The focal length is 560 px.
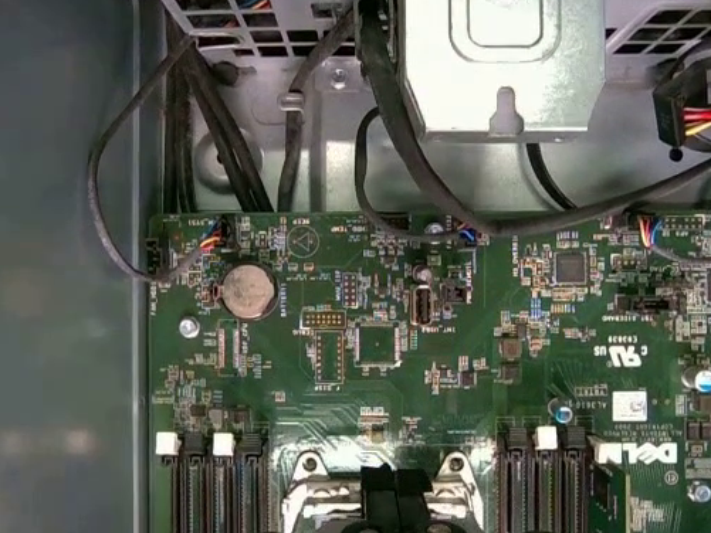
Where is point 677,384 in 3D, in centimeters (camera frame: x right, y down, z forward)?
(12.3, 4.5, 21.2)

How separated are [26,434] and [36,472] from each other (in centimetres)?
1.2

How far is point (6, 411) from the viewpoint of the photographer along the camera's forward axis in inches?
5.40

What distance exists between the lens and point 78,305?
0.570ft

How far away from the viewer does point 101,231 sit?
17.8 cm

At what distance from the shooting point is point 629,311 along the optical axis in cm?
21.1

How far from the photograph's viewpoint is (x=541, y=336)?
214 millimetres

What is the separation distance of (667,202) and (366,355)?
0.445ft

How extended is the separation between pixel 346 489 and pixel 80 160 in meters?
0.146

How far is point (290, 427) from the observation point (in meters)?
0.215

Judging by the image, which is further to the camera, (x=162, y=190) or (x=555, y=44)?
(x=162, y=190)

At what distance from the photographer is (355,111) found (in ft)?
0.760

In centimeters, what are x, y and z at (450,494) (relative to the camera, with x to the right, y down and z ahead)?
(3.5, 8.5, 20.6)

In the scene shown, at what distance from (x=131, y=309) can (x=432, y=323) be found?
0.114 m

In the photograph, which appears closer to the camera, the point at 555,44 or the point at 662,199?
the point at 555,44

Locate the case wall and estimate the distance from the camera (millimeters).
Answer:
[20,281], 144 millimeters

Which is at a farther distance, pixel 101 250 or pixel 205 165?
pixel 205 165

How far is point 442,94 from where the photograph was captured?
0.135m
